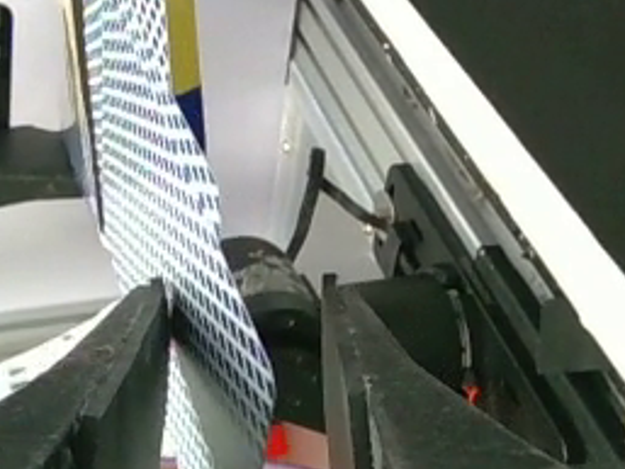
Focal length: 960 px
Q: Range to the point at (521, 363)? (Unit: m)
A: 0.428 meters
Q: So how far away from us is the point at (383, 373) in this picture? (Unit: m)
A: 0.107 meters
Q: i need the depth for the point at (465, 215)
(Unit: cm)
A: 48.0 centimeters
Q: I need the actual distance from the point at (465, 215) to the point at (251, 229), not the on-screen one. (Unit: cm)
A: 35.0 centimeters
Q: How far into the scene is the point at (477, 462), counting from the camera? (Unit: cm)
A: 8.2 centimeters
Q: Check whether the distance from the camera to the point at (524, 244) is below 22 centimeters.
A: No
